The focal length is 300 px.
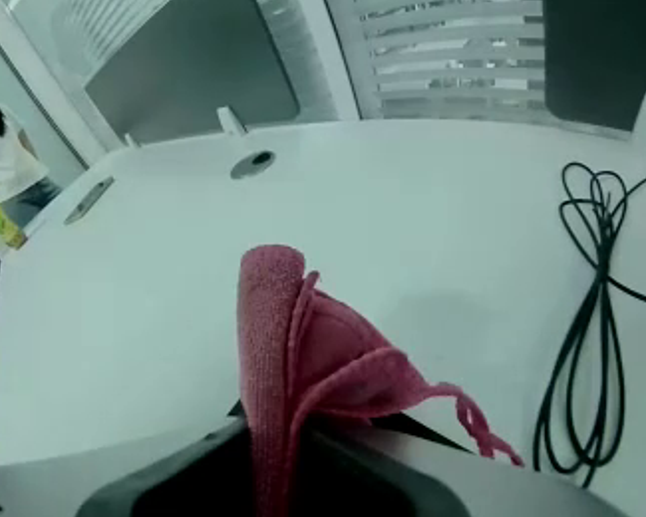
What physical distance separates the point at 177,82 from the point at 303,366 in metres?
0.60

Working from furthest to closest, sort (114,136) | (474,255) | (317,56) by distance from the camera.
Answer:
(114,136)
(317,56)
(474,255)

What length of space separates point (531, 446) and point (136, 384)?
0.26m

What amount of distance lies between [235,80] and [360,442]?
0.50 m

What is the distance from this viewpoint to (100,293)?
303 millimetres

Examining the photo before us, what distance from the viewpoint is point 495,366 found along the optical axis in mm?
141

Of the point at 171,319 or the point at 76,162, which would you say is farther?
the point at 76,162

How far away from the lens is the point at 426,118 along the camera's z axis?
1.143 feet

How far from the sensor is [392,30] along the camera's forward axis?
29.5cm

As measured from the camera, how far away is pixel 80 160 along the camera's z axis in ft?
5.43

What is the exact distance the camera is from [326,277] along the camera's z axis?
217mm

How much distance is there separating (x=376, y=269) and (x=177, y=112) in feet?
1.93

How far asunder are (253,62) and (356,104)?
15.9 centimetres

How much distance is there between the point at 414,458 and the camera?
0.07 metres

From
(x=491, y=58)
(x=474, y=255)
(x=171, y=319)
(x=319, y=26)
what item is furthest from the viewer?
(x=319, y=26)

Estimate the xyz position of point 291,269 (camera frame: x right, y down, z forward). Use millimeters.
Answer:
(-12, 4, 111)

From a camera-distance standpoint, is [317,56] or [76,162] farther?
[76,162]

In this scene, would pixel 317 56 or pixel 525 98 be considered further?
pixel 317 56

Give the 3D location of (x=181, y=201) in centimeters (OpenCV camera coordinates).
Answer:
(-19.9, -8.3, 39.3)

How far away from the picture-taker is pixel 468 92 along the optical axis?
0.30 metres

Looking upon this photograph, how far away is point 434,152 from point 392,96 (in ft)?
0.39

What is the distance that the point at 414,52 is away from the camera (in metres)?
0.30

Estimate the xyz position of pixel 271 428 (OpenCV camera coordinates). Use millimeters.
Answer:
(-16, 56, 89)
